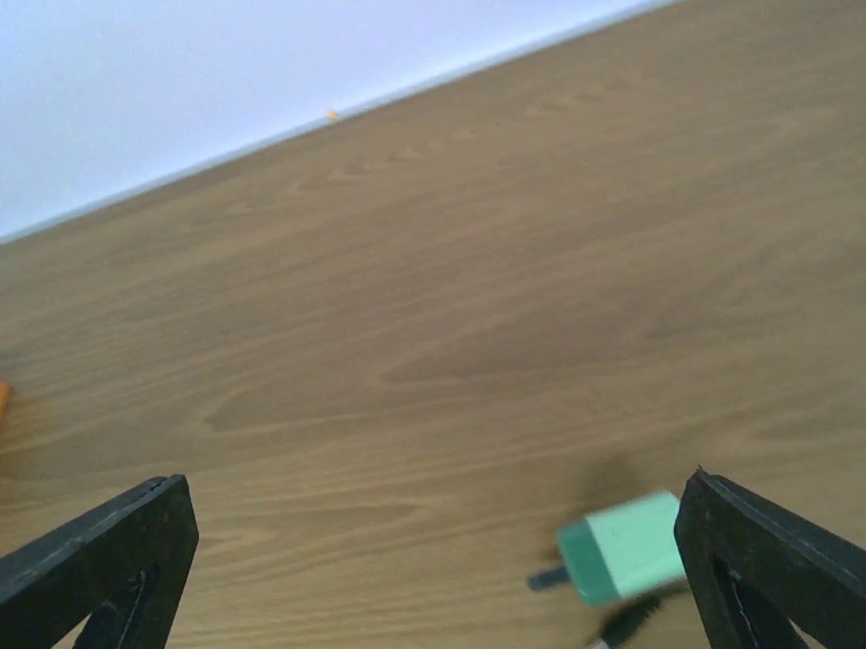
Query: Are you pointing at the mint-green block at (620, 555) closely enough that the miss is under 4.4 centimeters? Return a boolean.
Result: False
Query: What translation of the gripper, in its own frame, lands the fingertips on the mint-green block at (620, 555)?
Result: Right: 6.2 centimeters / down: 7.5 centimeters / forward: 5.3 centimeters
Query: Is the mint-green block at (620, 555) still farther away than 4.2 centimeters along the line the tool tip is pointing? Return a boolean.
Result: True
